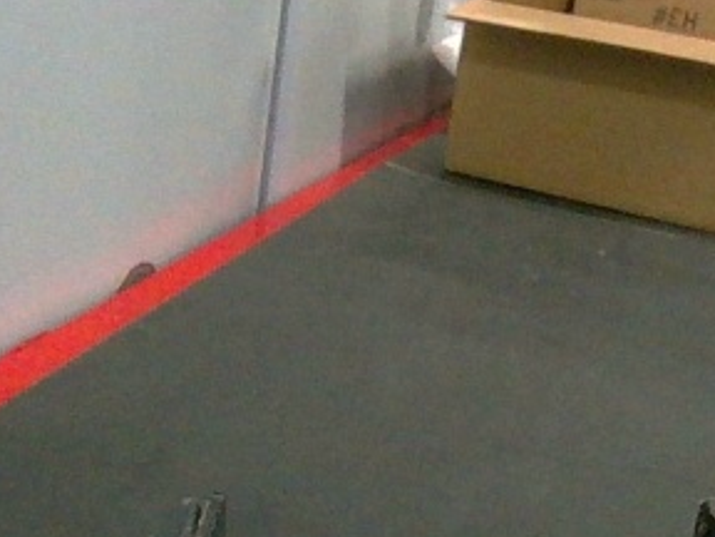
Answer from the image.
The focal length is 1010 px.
The depth of the spot at (x=624, y=36) minus the depth of the spot at (x=130, y=331) comes out to 461 mm.
Relative to the camera, the spot at (x=242, y=500) sits at a depth of 601 mm.
From the spot at (x=624, y=36) to the spot at (x=688, y=8) it is 121 mm.
